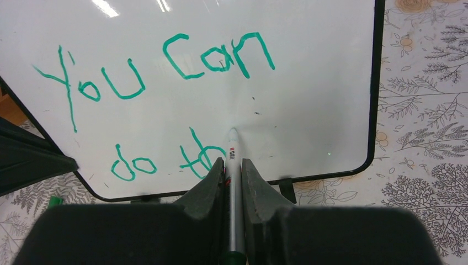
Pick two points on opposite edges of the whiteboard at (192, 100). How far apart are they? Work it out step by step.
Real size ≈ 29.3 cm
Endpoints: (20, 100), (370, 100)
Size in the image = 370 - 20 = 350 px
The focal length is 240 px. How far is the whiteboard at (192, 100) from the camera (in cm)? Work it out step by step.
Distance from the camera = focal length × real size / size in the image = 240 × 29.3 / 350 = 20.1 cm
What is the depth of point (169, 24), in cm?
16.1
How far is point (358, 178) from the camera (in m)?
0.245
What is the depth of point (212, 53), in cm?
17.0
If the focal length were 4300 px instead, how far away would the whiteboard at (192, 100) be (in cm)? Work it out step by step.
Distance from the camera = focal length × real size / size in the image = 4300 × 29.3 / 350 = 360.0 cm
